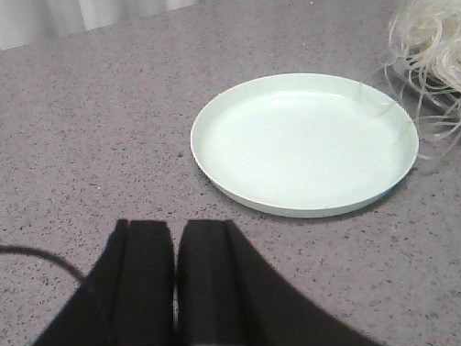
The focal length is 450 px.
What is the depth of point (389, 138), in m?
0.387
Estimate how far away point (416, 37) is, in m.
0.402
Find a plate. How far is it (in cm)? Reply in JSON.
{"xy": [292, 144], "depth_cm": 40.5}
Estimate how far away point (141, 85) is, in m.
0.530
